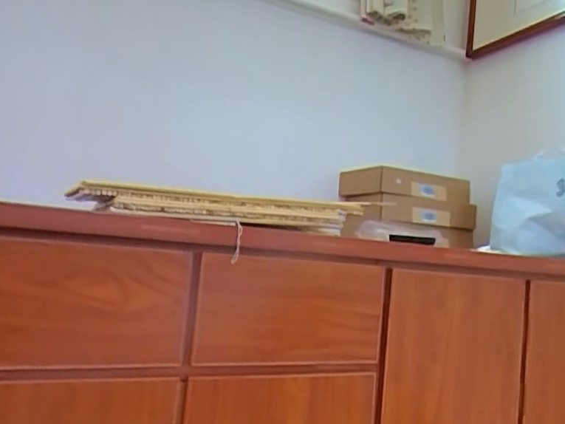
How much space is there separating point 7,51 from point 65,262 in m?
1.261

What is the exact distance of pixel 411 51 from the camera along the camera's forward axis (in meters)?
1.501

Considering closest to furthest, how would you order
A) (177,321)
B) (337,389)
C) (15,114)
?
(177,321) < (337,389) < (15,114)

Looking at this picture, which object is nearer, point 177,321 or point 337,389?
point 177,321

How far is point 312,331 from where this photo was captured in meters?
0.930

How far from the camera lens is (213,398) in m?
0.853

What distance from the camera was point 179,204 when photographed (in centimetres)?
82.0

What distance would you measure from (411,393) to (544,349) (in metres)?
0.443

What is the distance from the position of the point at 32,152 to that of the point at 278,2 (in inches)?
44.90

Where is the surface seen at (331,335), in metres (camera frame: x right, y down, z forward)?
(0.093, 0.233, 0.944)

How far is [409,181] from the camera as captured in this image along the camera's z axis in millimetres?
1472

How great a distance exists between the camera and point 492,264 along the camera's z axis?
3.559 ft

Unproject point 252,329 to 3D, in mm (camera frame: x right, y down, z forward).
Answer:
(-52, 208, 888)

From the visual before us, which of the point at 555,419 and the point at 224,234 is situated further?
the point at 555,419

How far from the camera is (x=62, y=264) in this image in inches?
29.33

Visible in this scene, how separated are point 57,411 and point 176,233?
0.312 meters

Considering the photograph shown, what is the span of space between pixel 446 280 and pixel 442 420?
11.92 inches

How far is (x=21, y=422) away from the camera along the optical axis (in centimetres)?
71.4

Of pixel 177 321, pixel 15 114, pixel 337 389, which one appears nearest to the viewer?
pixel 177 321

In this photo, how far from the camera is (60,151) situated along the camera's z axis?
184.3 cm

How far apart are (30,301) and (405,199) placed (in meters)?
1.054

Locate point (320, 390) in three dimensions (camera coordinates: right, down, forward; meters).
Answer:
(0.071, 0.328, 0.924)

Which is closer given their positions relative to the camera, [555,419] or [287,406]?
[287,406]
